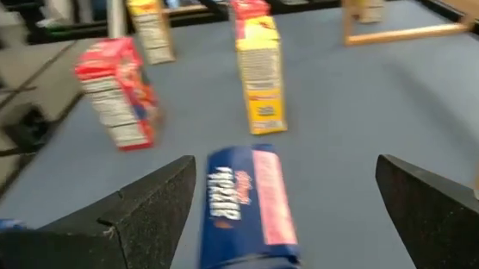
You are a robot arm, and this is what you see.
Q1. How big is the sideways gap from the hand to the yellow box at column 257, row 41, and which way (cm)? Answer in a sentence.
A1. My estimate is 2.1 cm left.

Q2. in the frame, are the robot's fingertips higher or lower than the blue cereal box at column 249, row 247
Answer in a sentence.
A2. In the frame, the robot's fingertips appear higher than the blue cereal box at column 249, row 247.

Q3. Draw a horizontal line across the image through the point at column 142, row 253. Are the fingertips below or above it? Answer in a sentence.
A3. The fingertips appear above the point at column 142, row 253 in the image.

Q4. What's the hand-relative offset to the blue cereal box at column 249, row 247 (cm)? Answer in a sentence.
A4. It needs 1.7 cm left, 2.9 cm down and 1.2 cm back.

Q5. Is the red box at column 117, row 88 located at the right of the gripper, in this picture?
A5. No

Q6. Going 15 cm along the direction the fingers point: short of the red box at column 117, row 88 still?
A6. Yes

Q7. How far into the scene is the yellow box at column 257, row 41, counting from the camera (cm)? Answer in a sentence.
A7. That's 28.4 cm.

